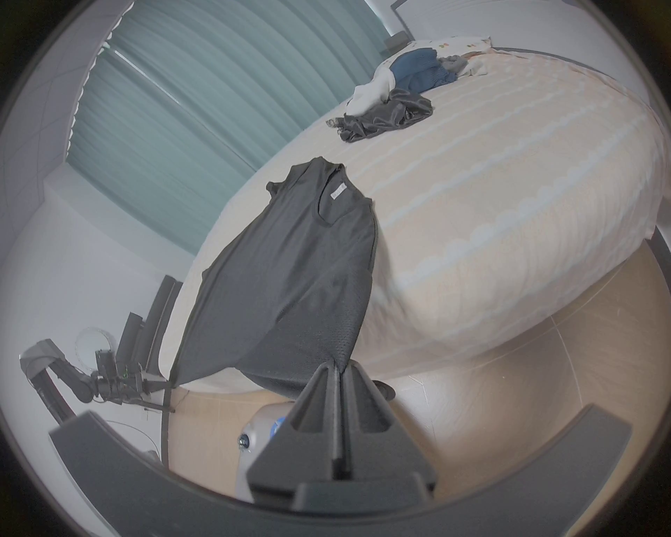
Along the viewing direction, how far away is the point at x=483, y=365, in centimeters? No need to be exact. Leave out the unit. 35
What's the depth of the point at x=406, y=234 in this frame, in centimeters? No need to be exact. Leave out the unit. 18
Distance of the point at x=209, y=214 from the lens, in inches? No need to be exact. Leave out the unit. 73
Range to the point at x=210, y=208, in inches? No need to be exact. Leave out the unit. 71
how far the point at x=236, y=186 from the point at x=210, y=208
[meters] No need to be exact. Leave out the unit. 0.48
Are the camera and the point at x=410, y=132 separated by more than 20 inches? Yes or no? no
